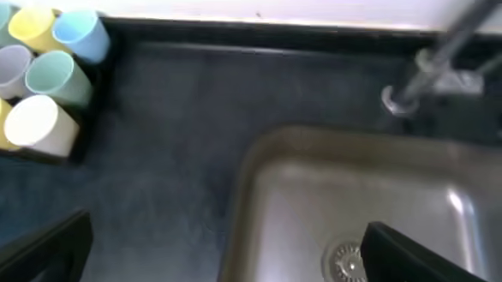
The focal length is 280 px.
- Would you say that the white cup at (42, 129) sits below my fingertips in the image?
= no
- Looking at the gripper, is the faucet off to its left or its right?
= right
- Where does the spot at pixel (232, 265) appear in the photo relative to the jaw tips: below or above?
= below
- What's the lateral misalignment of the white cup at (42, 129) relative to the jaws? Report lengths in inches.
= 11.0 left
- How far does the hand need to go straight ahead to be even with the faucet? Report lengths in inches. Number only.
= 11.6
